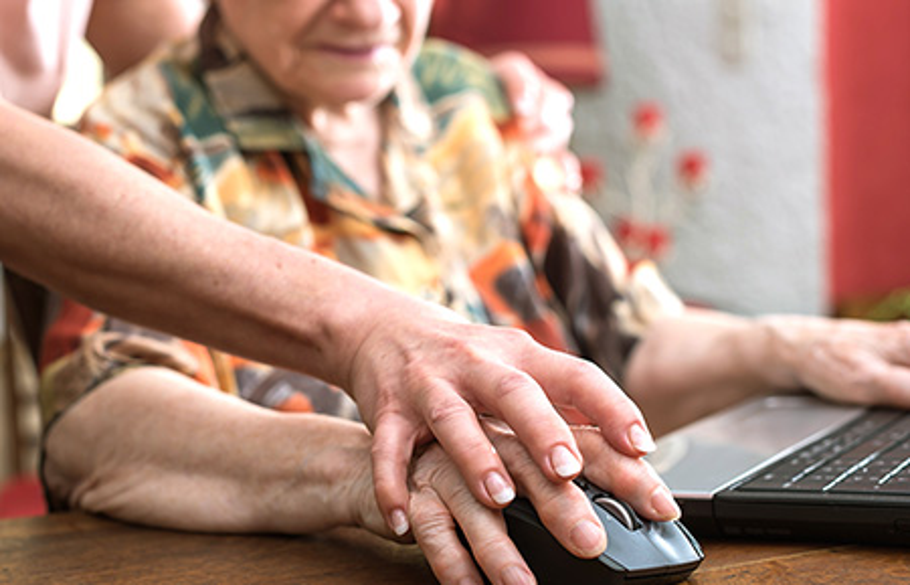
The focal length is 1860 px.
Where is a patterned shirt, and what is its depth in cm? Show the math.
Position in the image: (401, 237)
Edges: (85, 134), (656, 274)
Size in the image = √((656 - 85)² + (274 - 134)²) = 588 px
Physical size ≈ 44.2 cm
Distance from the camera = focal length × physical size / size in the image = 1860 × 44.2 / 588 = 139.8 cm
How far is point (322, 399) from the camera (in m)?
1.261
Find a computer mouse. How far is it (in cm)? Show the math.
Position in the image: (621, 551)
Edges: (510, 535), (702, 555)
Size in the image = √((702 - 510)² + (555 - 535)²) = 193 px
Physical size ≈ 8.9 cm
Distance from the camera = focal length × physical size / size in the image = 1860 × 8.9 / 193 = 85.8 cm
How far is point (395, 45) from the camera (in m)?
1.358
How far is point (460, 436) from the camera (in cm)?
87.9
